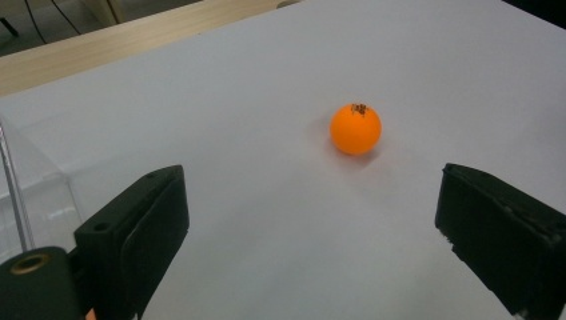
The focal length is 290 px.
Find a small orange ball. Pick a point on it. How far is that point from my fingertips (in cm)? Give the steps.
Where the fingertips would meet: pixel (307, 179), depth ≈ 11.4 cm
Small orange ball: pixel (355, 128), depth ≈ 21.3 cm
Ahead = object depth − fingertip depth = 21.3 − 11.4 = 9.9 cm
Right of the fingertips ≈ 4.4 cm
Down from the fingertips ≈ -3.1 cm
Straight-line distance = √(ahead² + right² + down²) = √(9.9² + 4.4² + (-3.1)²) = 11.3 cm
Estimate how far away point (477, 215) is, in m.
0.066
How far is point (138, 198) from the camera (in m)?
0.072
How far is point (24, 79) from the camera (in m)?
0.300
